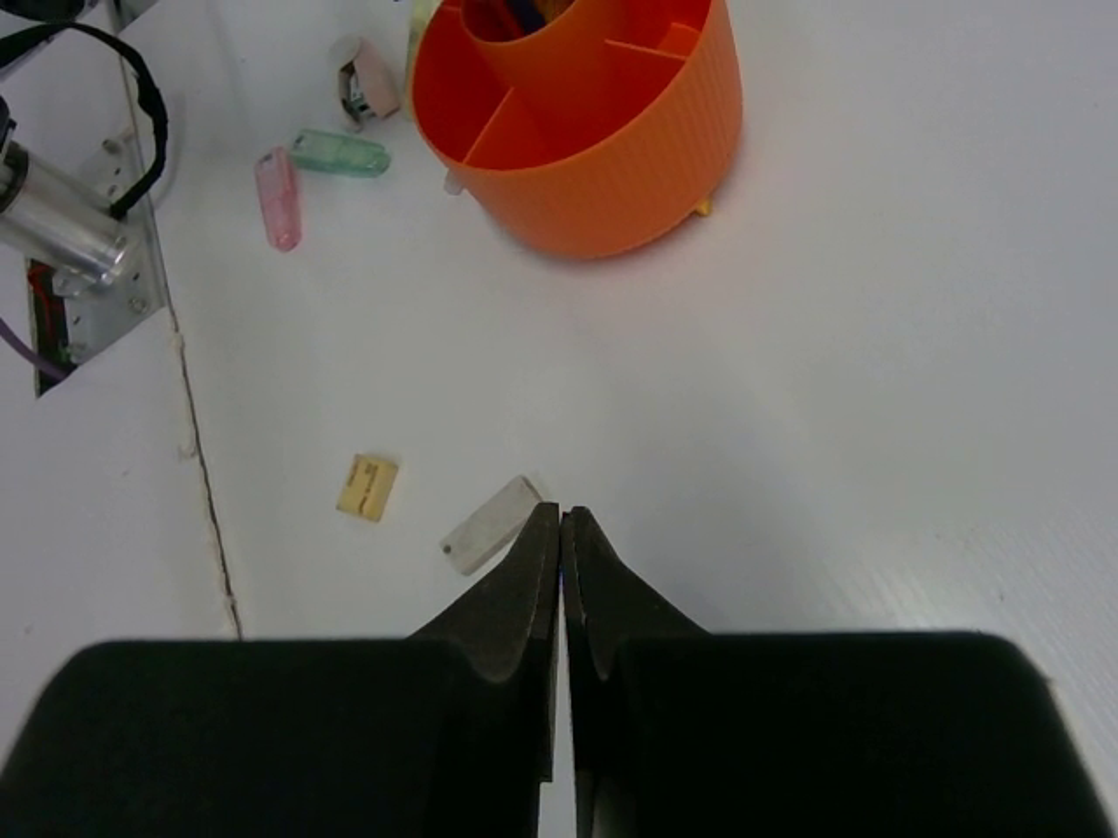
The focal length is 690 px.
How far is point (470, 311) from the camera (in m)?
0.39
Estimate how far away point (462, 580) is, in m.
0.34
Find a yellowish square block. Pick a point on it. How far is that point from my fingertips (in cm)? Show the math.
Where the fingertips would meet: at (558, 527), depth ≈ 14.9 cm
Yellowish square block: at (371, 480), depth ≈ 36.9 cm
Ahead = object depth - fingertip depth = 36.9 - 14.9 = 22.0 cm
Right of the fingertips ≈ -10.5 cm
Down from the fingertips ≈ 0.7 cm
Straight-line distance = √(ahead² + right² + down²) = √(22.0² + (-10.5)² + 0.7²) = 24.4 cm
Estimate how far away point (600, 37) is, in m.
0.28
